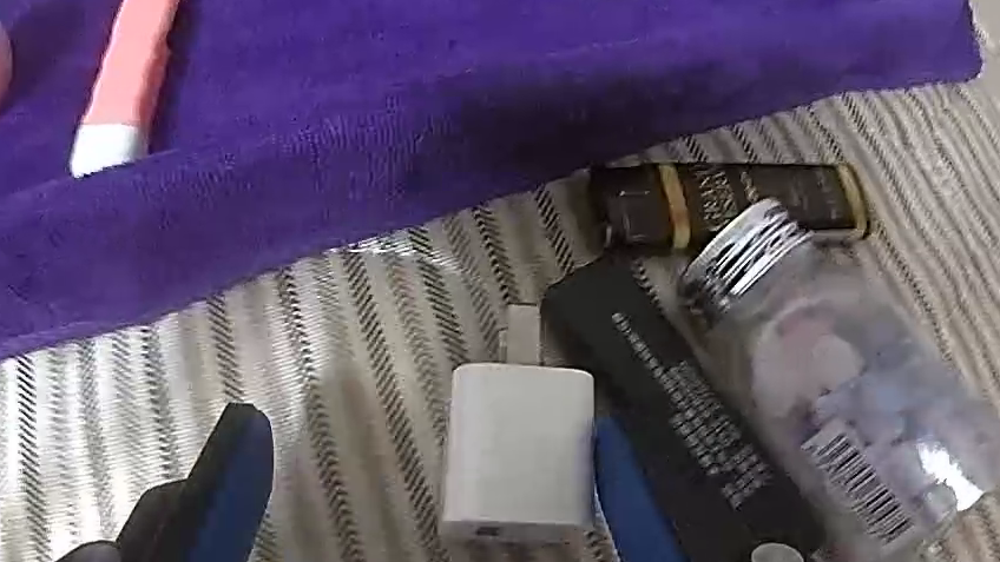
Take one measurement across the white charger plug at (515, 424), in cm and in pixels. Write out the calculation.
Actual span ≈ 2.5 cm
Edge pixels: (447, 424), (593, 424)
Span in pixels = 593 - 447 = 146 px
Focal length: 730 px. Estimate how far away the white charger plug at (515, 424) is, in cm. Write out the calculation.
Distance from the camera = focal length · actual span / span in pixels = 730 · 2.5 / 146 = 12.5 cm
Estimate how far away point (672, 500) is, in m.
0.088
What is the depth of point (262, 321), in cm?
15.3
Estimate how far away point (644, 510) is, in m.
0.090
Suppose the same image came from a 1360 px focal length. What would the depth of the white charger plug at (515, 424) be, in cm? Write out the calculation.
Distance from the camera = focal length · actual span / span in pixels = 1360 · 2.5 / 146 = 23.3 cm
